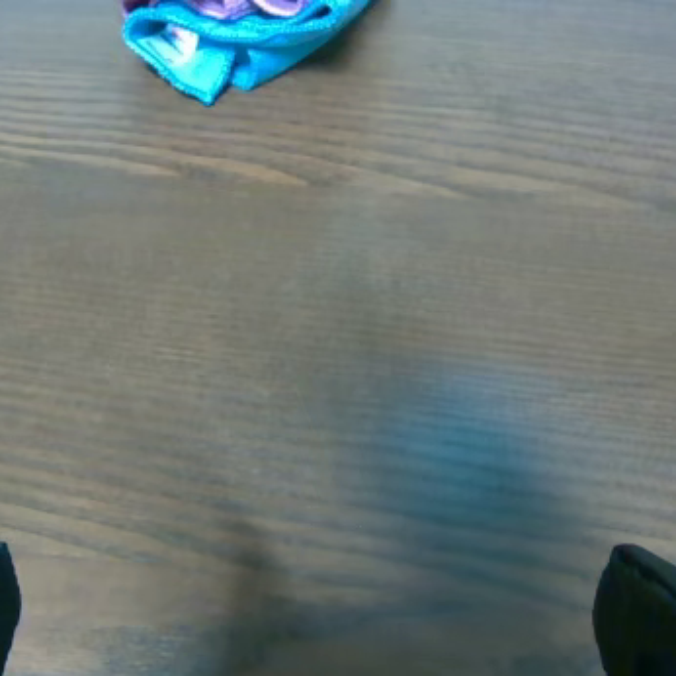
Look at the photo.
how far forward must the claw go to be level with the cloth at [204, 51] 29.1 cm.
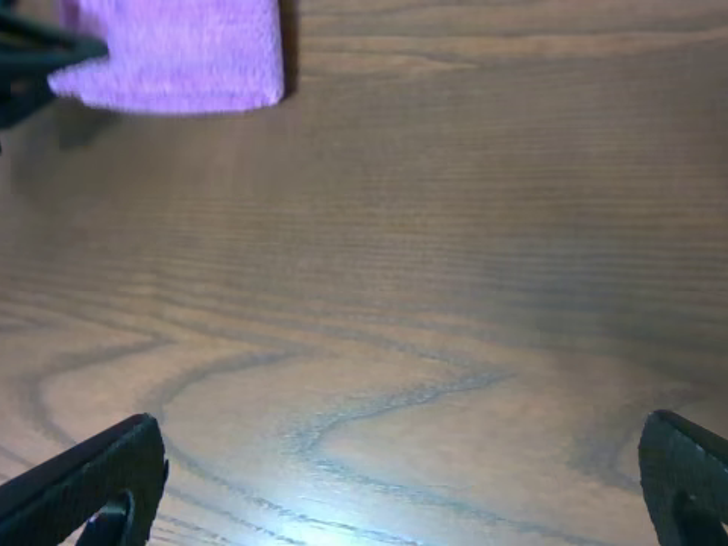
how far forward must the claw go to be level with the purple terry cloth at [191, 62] 26.3 cm.
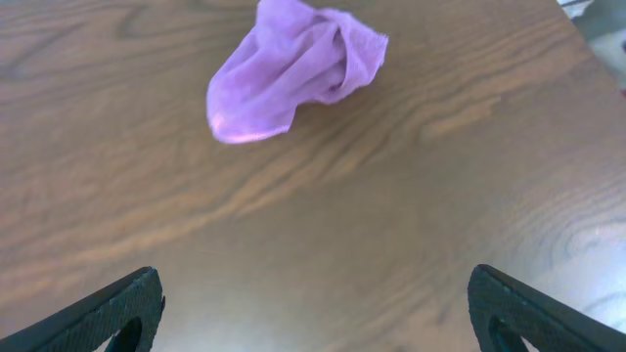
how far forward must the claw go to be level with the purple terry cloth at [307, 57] 27.3 cm.
